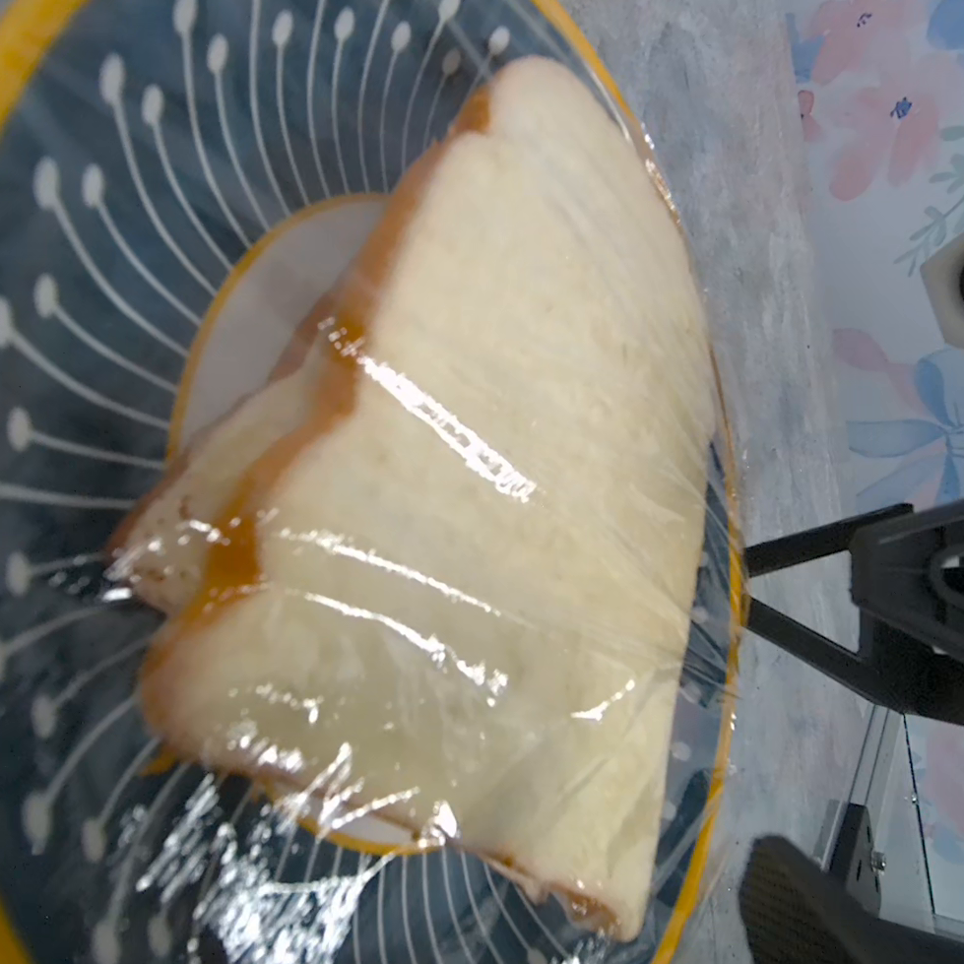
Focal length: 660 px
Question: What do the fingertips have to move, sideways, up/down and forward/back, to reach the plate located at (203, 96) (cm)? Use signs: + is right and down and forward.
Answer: [-3.6, -9.2, 5.0]

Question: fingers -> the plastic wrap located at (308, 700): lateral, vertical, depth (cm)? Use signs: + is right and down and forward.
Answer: [-1.7, -3.0, -0.2]

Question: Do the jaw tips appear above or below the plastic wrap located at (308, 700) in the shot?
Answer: below

